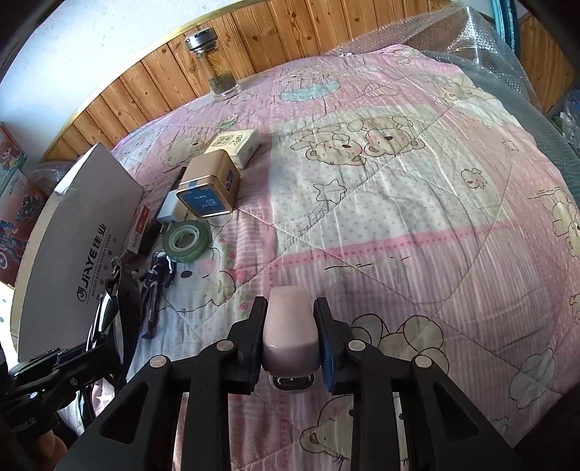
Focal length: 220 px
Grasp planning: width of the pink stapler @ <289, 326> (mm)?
Roughly 22 mm

